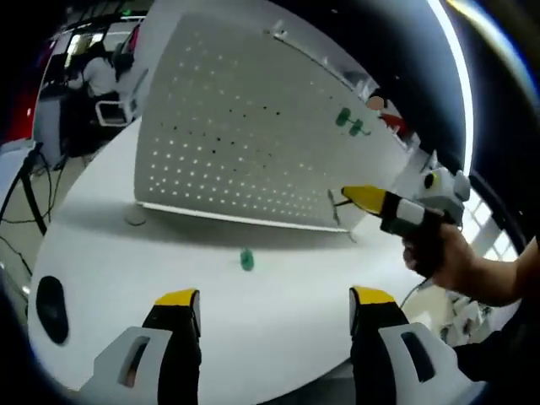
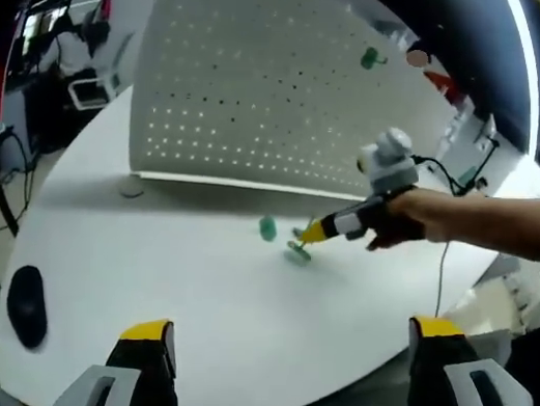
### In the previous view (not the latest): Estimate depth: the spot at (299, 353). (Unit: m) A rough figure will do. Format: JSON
{"estimate_m": 0.23}

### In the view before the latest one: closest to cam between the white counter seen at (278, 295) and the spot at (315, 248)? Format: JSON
{"estimate": "white counter seen at (278, 295)"}

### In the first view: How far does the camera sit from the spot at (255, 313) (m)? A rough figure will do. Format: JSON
{"estimate_m": 0.26}

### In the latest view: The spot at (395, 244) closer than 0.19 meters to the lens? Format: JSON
{"estimate": false}

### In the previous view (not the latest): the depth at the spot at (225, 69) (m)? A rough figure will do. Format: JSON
{"estimate_m": 0.20}

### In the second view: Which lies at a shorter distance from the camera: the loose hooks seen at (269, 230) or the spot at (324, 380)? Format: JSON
{"estimate": "spot at (324, 380)"}

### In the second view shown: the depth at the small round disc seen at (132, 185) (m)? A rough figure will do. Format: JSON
{"estimate_m": 0.33}

